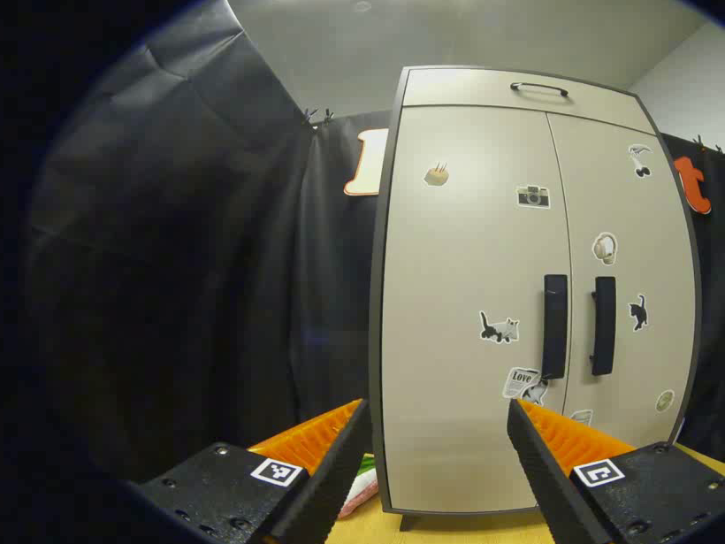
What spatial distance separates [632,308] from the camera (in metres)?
0.249

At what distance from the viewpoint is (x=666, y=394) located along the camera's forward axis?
200mm

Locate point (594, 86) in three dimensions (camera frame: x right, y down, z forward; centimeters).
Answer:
(42.2, -45.3, 30.4)

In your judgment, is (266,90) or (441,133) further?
(266,90)

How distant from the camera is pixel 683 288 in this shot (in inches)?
8.42

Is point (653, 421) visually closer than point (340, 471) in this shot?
No

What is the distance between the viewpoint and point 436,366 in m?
0.330

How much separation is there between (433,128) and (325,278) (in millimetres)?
598

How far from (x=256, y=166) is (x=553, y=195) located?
73.6 cm

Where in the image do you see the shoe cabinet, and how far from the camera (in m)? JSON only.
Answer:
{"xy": [486, 310], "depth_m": 0.321}

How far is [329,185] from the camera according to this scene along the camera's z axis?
92.2 centimetres

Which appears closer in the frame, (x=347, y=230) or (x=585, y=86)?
(x=585, y=86)

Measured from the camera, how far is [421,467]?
12.45 inches

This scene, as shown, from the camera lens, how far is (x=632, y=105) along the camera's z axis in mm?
267

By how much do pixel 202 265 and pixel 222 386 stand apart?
1.050 ft

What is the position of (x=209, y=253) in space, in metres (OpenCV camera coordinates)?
(-0.366, -0.049, 0.593)

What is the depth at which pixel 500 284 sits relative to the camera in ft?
1.047
